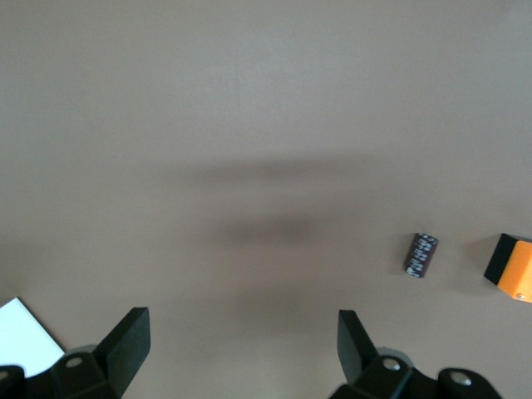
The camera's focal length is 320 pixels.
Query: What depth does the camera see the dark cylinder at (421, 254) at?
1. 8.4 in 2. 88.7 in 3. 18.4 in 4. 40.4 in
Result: 3
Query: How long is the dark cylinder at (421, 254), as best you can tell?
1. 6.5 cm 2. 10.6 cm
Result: 1
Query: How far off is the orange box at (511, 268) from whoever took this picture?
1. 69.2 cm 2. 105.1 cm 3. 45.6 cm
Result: 3
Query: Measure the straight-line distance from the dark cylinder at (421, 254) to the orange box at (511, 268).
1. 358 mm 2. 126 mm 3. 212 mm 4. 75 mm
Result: 2
